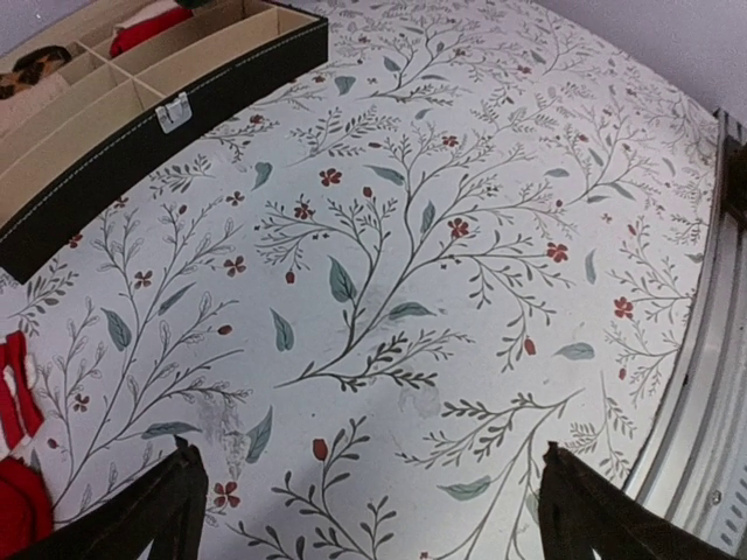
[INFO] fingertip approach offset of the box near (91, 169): 16.5 cm.
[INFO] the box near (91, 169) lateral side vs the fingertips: Left.
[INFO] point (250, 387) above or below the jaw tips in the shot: Above.
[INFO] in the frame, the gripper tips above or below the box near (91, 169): Below.
